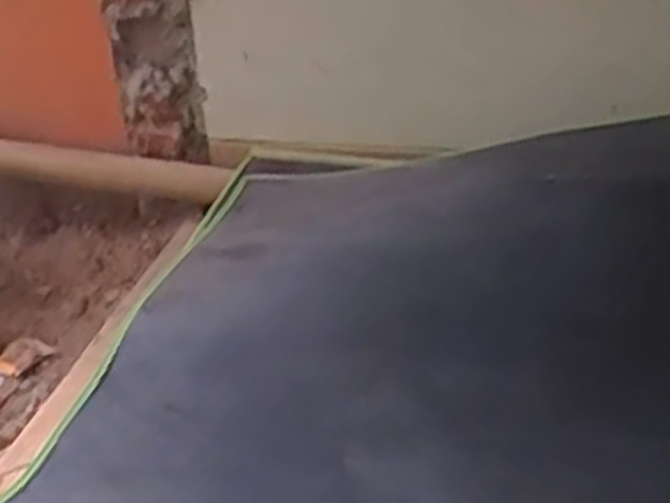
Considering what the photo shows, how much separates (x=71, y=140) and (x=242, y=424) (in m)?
0.72

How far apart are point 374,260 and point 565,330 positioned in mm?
265

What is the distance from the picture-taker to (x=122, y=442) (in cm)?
109.9

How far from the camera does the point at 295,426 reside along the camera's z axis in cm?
112.7

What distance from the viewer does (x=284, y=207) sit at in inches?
55.96

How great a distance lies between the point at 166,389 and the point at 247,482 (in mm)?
167

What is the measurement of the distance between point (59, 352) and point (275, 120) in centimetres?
54.1

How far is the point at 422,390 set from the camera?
3.773 ft

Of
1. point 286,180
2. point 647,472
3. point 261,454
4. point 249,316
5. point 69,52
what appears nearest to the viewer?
point 647,472

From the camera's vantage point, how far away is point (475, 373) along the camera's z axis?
3.742 feet

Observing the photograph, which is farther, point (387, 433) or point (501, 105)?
point (501, 105)

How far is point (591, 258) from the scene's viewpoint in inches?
43.63

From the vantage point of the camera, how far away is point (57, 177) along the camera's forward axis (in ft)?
5.56

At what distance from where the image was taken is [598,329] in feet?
3.59

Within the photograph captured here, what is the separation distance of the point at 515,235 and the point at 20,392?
0.67 metres

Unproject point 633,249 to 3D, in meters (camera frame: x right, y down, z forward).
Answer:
(0.316, -0.002, 1.080)

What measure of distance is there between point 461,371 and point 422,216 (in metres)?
0.24

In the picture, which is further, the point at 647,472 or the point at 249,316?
the point at 249,316

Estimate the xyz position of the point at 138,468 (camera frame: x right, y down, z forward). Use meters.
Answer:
(-0.204, 0.226, 1.075)

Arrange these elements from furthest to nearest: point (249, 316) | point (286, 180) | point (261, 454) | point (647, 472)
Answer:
point (286, 180) > point (249, 316) > point (261, 454) > point (647, 472)

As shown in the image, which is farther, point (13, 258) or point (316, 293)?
point (13, 258)

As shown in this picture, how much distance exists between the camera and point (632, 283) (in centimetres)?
107.5

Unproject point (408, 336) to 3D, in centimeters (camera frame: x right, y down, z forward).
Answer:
(8.6, 9.9, 120.1)
